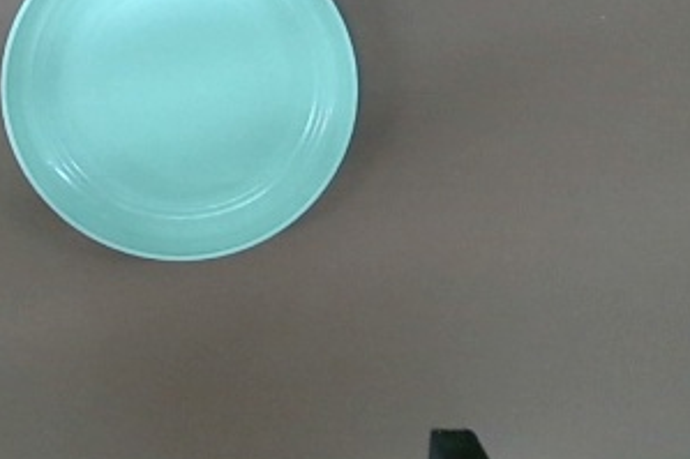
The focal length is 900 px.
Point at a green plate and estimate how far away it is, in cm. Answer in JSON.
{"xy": [178, 65], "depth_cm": 51.6}
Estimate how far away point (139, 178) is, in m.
0.532
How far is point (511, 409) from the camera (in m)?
0.587
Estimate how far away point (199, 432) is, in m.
0.582
